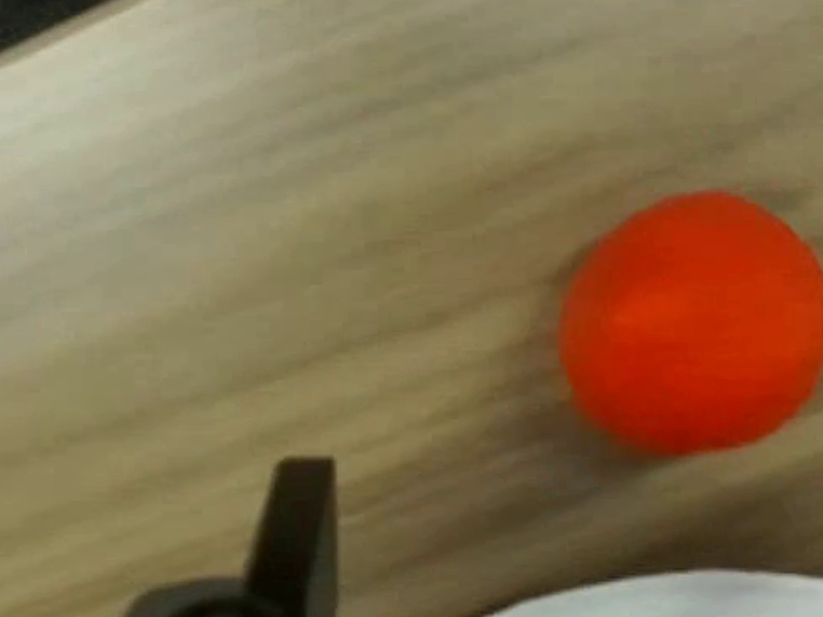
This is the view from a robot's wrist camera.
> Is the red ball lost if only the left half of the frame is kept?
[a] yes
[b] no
[a]
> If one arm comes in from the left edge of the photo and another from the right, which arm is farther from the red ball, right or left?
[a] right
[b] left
[b]
